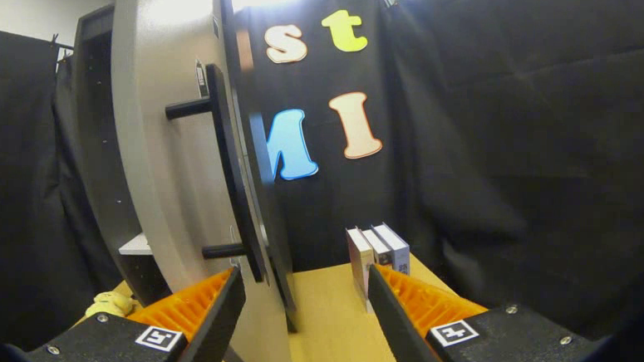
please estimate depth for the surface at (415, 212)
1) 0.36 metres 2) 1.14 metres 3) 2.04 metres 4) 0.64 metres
2
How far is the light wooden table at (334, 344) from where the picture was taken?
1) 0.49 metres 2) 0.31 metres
1
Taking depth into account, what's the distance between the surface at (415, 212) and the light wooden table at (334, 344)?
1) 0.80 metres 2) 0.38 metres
1
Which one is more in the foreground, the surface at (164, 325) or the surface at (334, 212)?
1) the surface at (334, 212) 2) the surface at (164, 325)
2
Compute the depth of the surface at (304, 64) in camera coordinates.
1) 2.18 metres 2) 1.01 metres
2
